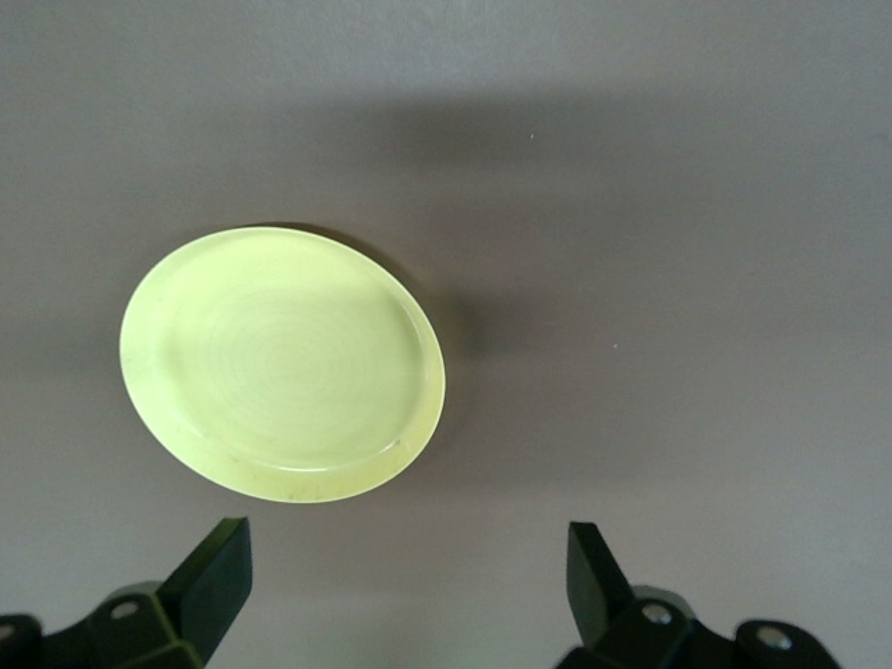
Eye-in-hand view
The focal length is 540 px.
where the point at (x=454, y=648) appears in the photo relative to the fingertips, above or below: below
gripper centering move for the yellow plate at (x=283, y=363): 8.8 cm to the left; 2.5 cm up
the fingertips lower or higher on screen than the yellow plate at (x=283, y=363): lower
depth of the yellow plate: 32.5 cm
